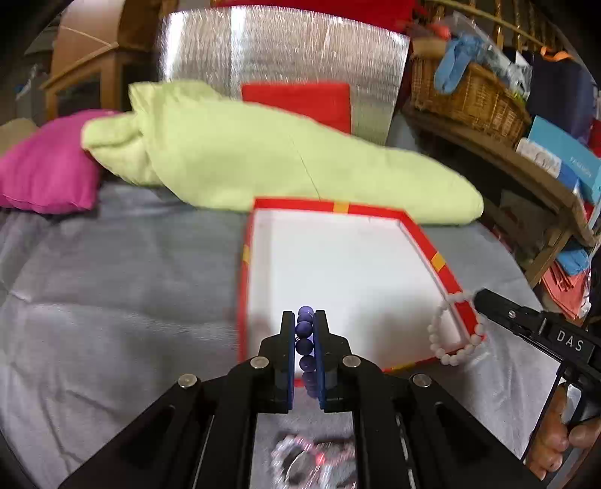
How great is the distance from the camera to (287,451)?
13.2 centimetres

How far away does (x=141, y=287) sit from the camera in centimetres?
22.6

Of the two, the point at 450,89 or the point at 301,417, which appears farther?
the point at 450,89

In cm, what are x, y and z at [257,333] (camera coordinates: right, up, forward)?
(-4.0, -7.1, 20.8)

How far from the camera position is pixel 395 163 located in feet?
1.281

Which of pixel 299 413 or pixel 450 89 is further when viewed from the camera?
pixel 450 89

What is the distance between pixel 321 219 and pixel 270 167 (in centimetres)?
11.5

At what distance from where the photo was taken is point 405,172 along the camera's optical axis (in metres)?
0.383

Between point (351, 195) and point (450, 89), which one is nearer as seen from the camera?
point (351, 195)

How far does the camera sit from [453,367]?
0.194 meters

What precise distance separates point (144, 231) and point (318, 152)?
30.8cm

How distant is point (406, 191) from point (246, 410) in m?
0.417

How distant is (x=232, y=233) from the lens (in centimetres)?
32.2

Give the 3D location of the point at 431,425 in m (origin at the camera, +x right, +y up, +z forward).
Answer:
(0.037, -0.047, 0.044)

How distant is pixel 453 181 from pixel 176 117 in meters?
0.554

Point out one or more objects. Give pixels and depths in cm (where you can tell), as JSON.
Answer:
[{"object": "pink cushion", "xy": [45, 169]}, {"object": "red cushion", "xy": [300, 101], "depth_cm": 69.7}, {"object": "wicker basket", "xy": [469, 94]}, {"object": "shallow red box", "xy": [443, 269], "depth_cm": 28.3}, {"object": "light green pillow", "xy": [262, 150], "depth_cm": 32.3}, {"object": "dark blue bead bracelet", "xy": [305, 344]}]

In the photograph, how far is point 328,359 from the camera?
80mm

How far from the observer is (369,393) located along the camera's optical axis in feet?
0.199
